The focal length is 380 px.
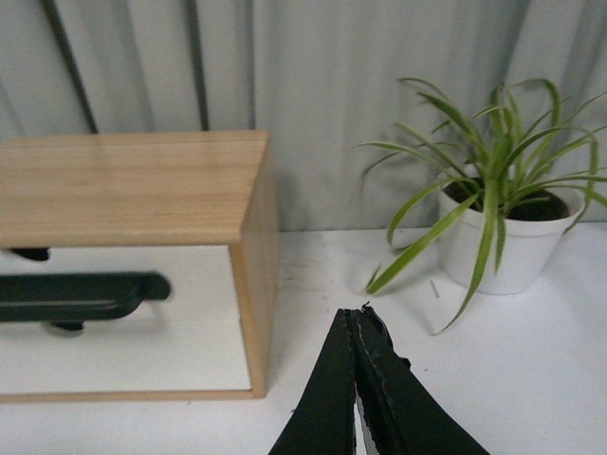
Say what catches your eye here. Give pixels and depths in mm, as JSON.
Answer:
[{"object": "white plant pot", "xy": [524, 256], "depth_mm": 473}]

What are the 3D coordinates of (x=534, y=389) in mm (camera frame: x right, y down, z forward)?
(245, 167, 397)

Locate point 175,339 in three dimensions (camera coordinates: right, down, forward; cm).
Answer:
(-11.6, 9.8, 34.2)

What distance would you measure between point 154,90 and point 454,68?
0.411 m

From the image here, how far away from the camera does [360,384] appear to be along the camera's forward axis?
8.3 centimetres

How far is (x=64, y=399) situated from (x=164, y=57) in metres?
0.417

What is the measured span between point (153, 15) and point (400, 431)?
1.748 feet

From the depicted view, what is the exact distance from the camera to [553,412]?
374mm

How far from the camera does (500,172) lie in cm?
46.4

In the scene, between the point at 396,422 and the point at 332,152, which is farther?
the point at 332,152

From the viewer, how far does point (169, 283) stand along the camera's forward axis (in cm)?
30.6

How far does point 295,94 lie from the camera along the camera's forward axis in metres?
0.530

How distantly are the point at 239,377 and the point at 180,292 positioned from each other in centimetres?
12.0

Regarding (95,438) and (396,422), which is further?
(95,438)

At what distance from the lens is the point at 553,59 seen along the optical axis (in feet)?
1.604

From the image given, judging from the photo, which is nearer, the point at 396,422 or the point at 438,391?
the point at 396,422

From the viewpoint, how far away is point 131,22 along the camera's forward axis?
47.3cm

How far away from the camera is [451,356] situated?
0.437m
